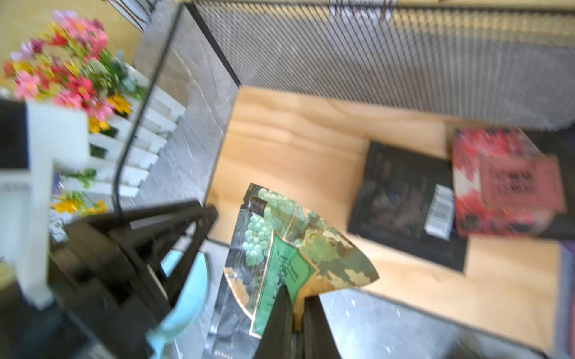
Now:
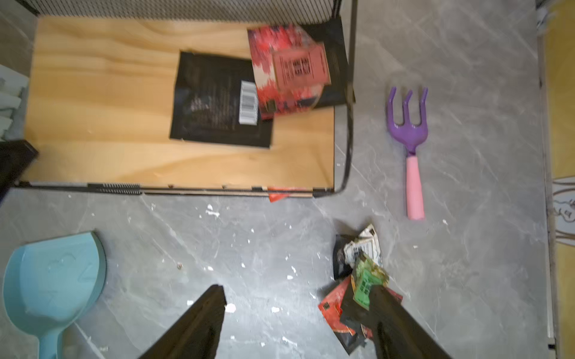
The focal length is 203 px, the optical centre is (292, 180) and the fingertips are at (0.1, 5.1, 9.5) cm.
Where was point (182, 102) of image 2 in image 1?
[366, 196]
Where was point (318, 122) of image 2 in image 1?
[534, 256]
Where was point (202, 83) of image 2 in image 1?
[392, 179]
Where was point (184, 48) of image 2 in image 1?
[371, 134]
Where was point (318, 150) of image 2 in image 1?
[533, 295]
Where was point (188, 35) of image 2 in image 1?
[376, 121]
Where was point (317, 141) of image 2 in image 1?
[532, 282]
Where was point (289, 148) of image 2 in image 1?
[489, 280]
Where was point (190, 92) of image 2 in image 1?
[376, 186]
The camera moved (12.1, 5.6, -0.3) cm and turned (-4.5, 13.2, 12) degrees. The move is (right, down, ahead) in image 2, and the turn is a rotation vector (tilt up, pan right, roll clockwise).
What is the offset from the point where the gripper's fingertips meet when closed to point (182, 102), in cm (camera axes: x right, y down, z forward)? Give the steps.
Same point in image 1: (366, 196)
Lens distortion: small
With the camera's turn undone = (366, 196) rotated by (4.5, -13.2, -12) degrees = (317, 170)
Shift in x = 317 - 182 = 135 px
Pixels from centre = 317 - 292 = 25 px
Depth = (focal length * move right - pixels from centre * move ahead) / shift = (203 * 12.1 - 25 * (-0.3)) / 135 = (2456.3 - (-7.5)) / 135 = 2463.8 / 135 = 18.3 cm
Right of the camera ~ -10.0 cm
Down from the camera ~ -6.6 cm
Offset = (right, down, depth) - fingertips = (-10.0, -6.6, 18.3) - (0.1, 5.1, 9.5) = (-10.1, -11.7, 8.8) cm
Would closing now pinch that exact spot? no
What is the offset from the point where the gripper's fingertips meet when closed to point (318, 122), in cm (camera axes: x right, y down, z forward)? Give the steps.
Same point in image 1: (534, 256)
Lens distortion: small
With the camera's turn undone = (534, 256) rotated by (4.5, -13.2, -12) degrees = (448, 189)
Shift in x = 448 - 318 = 130 px
Pixels from centre = 448 - 292 = 156 px
Depth = (focal length * move right - pixels from centre * move ahead) / shift = (203 * 12.1 - 156 * (-0.3)) / 130 = (2456.3 - (-46.8)) / 130 = 2503.1 / 130 = 19.3 cm
Right of the camera ~ 2.5 cm
Down from the camera ~ -5.1 cm
Offset = (right, down, depth) - fingertips = (2.5, -5.1, 19.3) - (0.1, 5.1, 9.5) = (2.4, -10.2, 9.8) cm
Would closing now pinch that exact spot? no
